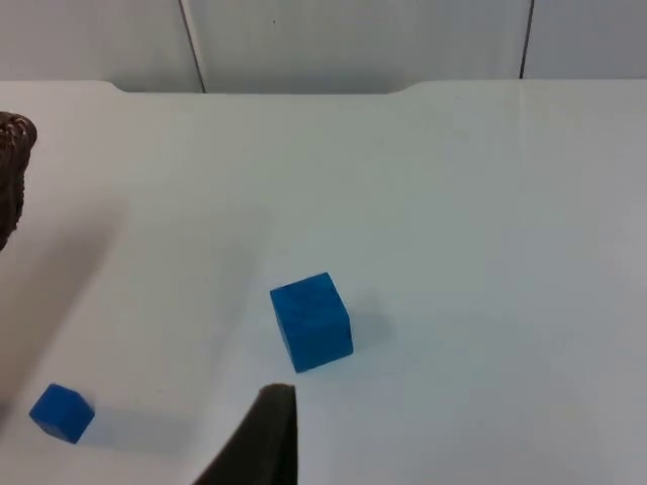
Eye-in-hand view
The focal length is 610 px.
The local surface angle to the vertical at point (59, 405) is 86°.
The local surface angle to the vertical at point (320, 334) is 0°.
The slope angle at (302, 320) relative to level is 2°.
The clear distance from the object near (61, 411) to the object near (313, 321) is 15.1 cm.
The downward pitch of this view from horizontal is 45°.
